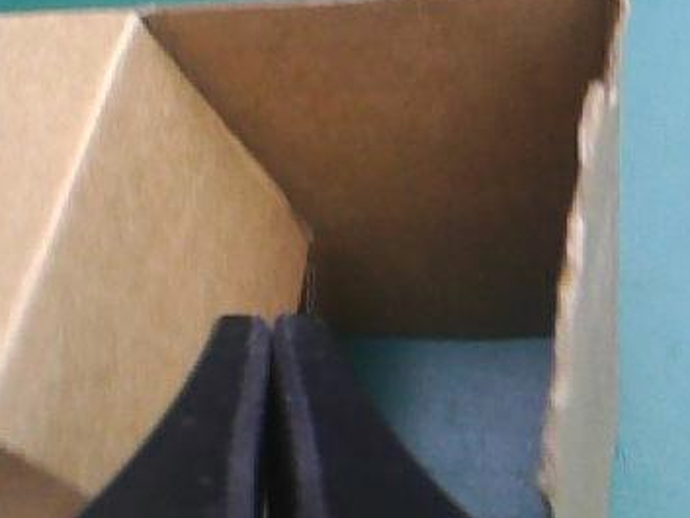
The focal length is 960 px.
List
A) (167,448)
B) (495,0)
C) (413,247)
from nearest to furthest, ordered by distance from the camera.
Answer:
1. (167,448)
2. (495,0)
3. (413,247)

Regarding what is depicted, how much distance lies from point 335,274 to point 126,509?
0.243 meters

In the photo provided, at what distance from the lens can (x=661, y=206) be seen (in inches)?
14.15

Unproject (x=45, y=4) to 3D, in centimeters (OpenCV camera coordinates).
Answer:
(-14.5, -12.3, 45.0)

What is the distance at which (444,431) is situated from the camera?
346 millimetres

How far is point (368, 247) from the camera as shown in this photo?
30.0 centimetres

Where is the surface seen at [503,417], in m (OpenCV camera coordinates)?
(0.053, 0.053, 0.345)

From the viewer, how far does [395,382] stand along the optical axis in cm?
35.5

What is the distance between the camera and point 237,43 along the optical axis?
0.705 ft

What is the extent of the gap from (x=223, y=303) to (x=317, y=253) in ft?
0.194

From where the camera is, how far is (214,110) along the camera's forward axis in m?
0.239

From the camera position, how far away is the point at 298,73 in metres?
0.224

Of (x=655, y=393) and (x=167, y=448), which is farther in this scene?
(x=655, y=393)

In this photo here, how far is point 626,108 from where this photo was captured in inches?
14.69

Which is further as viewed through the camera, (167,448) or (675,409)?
(675,409)

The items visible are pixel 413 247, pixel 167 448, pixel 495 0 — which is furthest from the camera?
pixel 413 247

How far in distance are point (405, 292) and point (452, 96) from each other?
11.1cm

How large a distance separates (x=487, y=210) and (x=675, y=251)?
110mm

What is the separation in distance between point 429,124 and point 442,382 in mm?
136

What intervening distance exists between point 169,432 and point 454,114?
158mm

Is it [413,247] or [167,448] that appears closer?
[167,448]

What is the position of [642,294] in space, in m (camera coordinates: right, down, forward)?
(0.102, 0.011, 0.352)

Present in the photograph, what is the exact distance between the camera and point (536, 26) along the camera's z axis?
0.667ft
